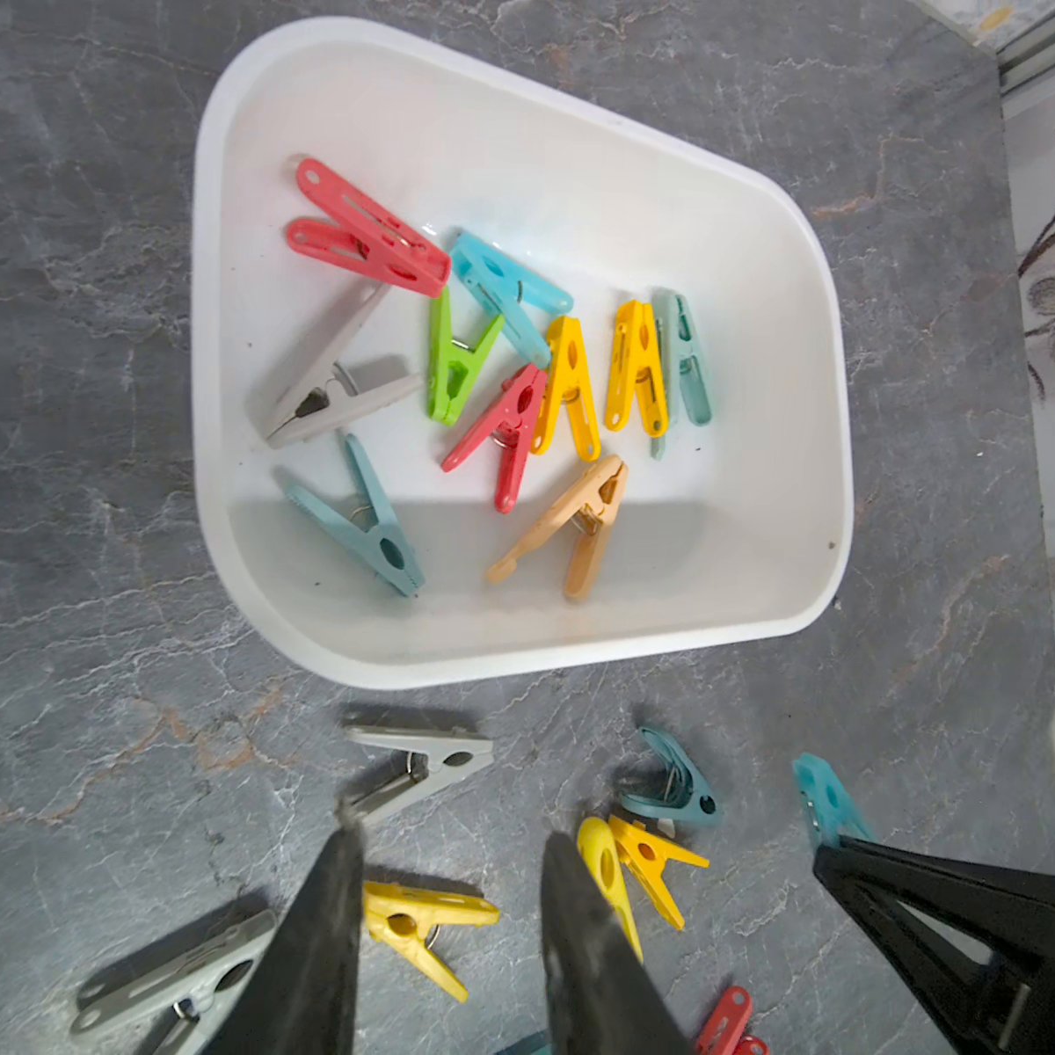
**Tell me the width of the white storage box in the real world.**
Roughly 16.2 centimeters.

**How far off is the pale grey A-shaped plastic clothespin at 447,756 from whoever took this picture?**
20.7 centimeters, roughly.

**Depth to the yellow clothespin at 400,910, please.**
About 19.6 centimeters from the camera.

